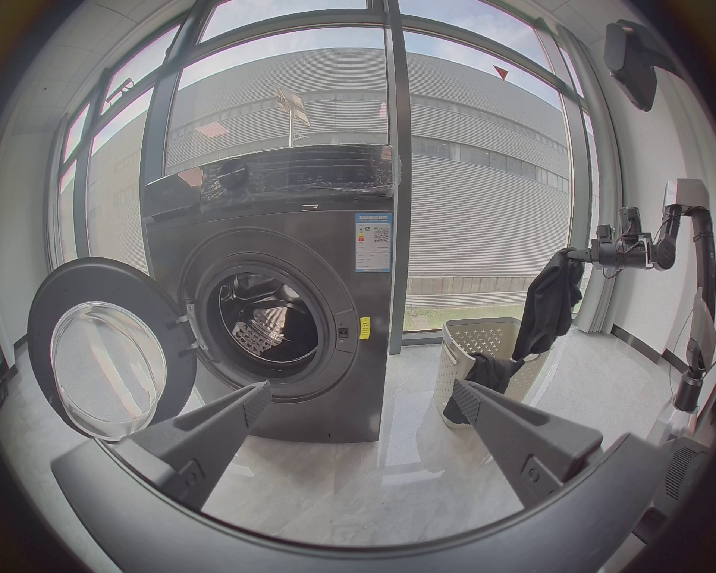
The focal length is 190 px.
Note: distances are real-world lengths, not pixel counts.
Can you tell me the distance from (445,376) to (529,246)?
1094 mm

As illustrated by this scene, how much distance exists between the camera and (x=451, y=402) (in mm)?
522

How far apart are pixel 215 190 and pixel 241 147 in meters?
0.840

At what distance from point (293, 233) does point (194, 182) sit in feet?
0.825

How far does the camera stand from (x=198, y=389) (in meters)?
0.470

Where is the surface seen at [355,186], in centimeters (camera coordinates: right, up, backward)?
(-0.4, 17.3, -31.2)

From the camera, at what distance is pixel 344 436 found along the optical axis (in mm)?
535

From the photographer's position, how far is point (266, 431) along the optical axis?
0.527 meters

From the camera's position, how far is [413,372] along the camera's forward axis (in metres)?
0.914

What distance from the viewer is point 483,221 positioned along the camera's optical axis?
37.76 inches

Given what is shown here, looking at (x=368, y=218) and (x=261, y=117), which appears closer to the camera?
(x=368, y=218)

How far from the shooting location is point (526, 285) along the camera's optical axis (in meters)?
1.118

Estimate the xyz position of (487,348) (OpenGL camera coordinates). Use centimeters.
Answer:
(57.2, -27.3, -72.9)

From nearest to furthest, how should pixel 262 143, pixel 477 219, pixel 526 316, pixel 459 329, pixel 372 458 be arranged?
pixel 526 316 → pixel 372 458 → pixel 459 329 → pixel 262 143 → pixel 477 219

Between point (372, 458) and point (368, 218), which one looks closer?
point (368, 218)

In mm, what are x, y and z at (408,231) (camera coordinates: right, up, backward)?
(233, 254, -858)

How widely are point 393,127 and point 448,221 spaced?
559 millimetres

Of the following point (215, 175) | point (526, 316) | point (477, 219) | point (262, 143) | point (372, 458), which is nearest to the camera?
point (215, 175)

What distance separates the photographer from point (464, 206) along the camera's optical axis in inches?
36.57

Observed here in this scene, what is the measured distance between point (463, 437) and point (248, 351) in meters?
0.797

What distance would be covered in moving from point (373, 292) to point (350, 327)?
9.3 centimetres

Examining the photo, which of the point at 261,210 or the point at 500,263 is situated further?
the point at 500,263

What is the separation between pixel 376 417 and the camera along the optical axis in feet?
1.668
